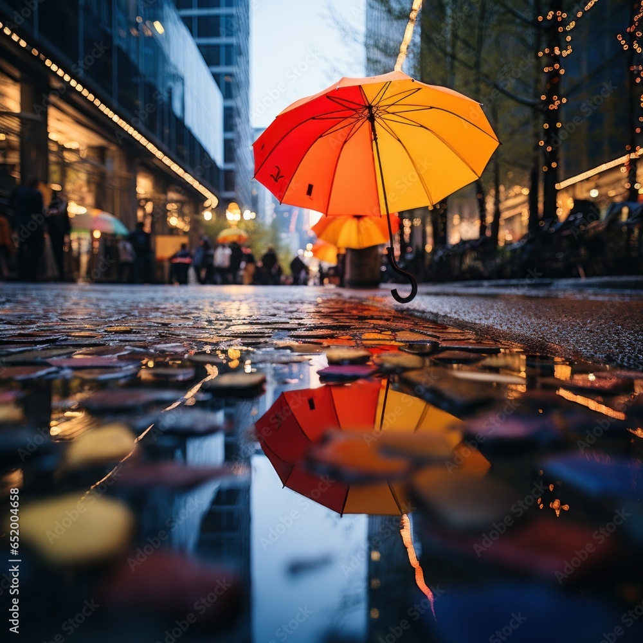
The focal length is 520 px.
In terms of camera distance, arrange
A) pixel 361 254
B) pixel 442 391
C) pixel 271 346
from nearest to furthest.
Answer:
pixel 442 391 < pixel 271 346 < pixel 361 254

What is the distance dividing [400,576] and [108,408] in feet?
2.31

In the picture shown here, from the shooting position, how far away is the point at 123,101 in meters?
20.1

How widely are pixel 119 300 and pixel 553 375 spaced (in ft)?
17.0

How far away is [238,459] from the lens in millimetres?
711

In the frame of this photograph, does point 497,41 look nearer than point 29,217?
No

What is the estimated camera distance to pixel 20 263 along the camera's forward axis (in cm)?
1228

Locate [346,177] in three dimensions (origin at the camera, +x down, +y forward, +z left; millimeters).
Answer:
(-1173, 4258, -206)

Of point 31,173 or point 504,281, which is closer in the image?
point 504,281

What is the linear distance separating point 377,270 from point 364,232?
4.28ft

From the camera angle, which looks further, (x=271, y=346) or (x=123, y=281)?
(x=123, y=281)

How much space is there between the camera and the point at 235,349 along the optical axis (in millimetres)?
1921

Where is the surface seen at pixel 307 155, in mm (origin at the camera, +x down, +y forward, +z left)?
(-1286, 4070, 107)

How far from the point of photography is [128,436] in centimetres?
80

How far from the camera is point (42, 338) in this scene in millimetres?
2111

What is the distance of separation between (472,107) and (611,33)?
22919mm

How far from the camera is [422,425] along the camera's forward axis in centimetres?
87

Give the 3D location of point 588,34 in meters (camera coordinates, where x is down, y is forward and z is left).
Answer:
(-9.25, 16.89, -8.59)

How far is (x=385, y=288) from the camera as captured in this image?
39.9 ft

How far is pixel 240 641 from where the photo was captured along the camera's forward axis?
38 centimetres

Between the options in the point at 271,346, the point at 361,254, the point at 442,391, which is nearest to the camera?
the point at 442,391

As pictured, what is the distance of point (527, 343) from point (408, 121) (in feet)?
7.72

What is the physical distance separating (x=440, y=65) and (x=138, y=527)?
61.4 ft
